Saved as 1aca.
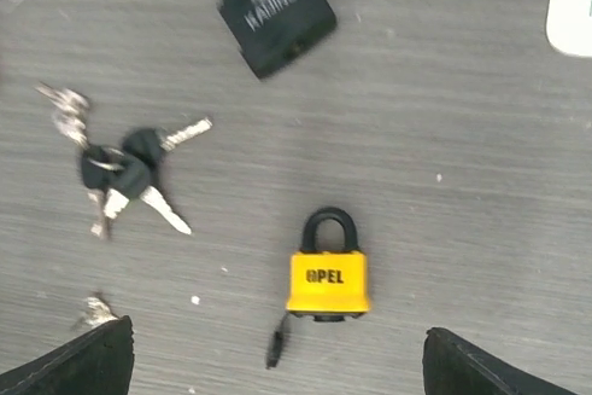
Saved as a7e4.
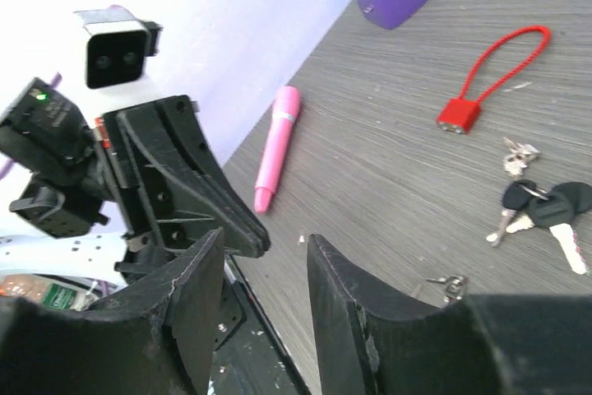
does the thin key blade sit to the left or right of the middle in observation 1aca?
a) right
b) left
b

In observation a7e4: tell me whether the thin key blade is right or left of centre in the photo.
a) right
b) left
a

